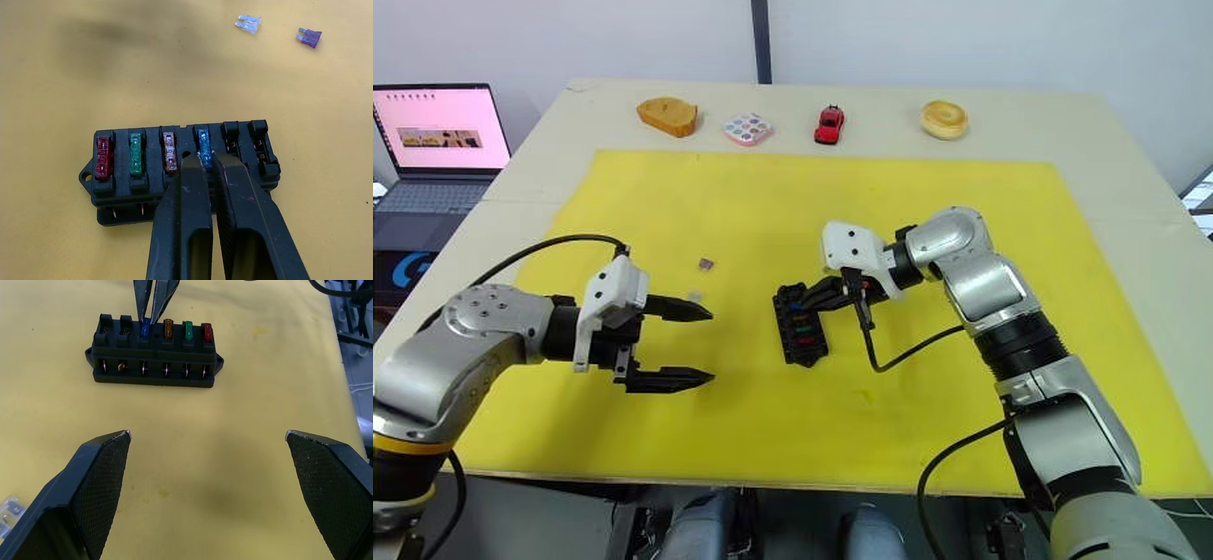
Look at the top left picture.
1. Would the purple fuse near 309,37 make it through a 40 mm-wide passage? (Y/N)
Y
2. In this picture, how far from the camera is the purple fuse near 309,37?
Approximately 184 mm.
